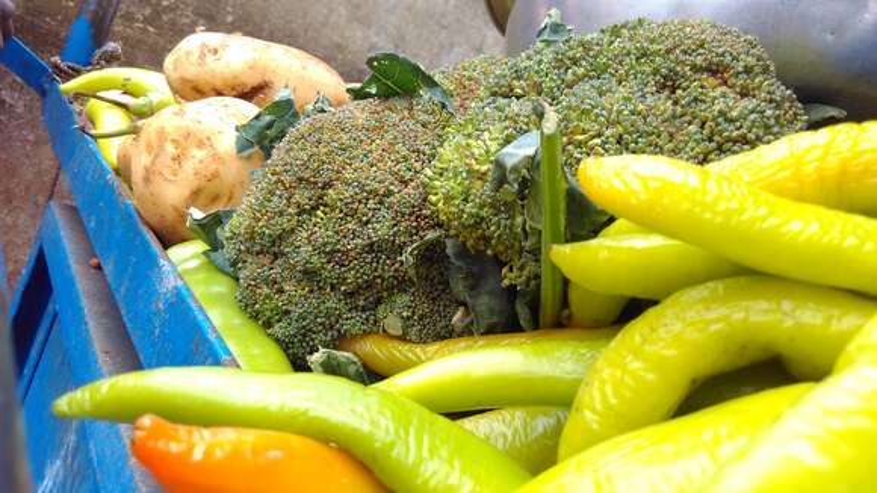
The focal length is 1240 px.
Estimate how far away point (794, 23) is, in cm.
56.6
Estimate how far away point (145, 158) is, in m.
0.702
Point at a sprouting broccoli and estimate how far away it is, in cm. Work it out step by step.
Pixel: (607, 117)
Endpoints: (428, 186), (767, 56)
Size in the image = √((767 - 428)² + (186 - 56)²) = 363 px
Actual size ≈ 14.4 cm
Distance from the camera = focal length · actual size / size in the image = 1240 · 14.4 / 363 = 49.2 cm
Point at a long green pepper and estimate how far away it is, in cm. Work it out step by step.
Pixel: (499, 375)
Endpoints: (375, 387), (608, 342)
Size in the image = √((608 - 375)² + (387 - 342)²) = 237 px
Actual size ≈ 7.8 cm
Distance from the camera = focal length · actual size / size in the image = 1240 · 7.8 / 237 = 40.8 cm
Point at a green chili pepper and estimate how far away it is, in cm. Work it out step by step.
Pixel: (708, 348)
Endpoints: (572, 409), (871, 300)
Size in the image = √((871 - 572)² + (409 - 300)²) = 318 px
Actual size ≈ 9.0 cm
Distance from the camera = focal length · actual size / size in the image = 1240 · 9.0 / 318 = 35.1 cm
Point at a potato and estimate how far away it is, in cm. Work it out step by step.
Pixel: (248, 70)
Endpoints: (165, 61), (343, 82)
Size in the image = √((343 - 165)² + (82 - 61)²) = 179 px
Actual size ≈ 11.3 cm
Distance from the camera = focal length · actual size / size in the image = 1240 · 11.3 / 179 = 78.3 cm
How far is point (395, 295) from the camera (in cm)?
54.3
